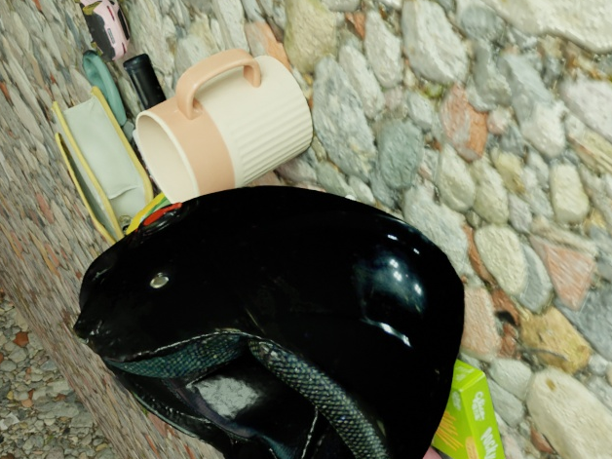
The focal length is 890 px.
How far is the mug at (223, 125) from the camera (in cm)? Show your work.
Edge pixels: (147, 170), (298, 81)
Real span ~ 12.7 cm
Span in the image = sqrt((298 - 147)**2 + (170 - 81)**2) = 175 px
Distance from the camera = focal length * real span / span in the image = 890 * 12.7 / 175 = 64.6 cm
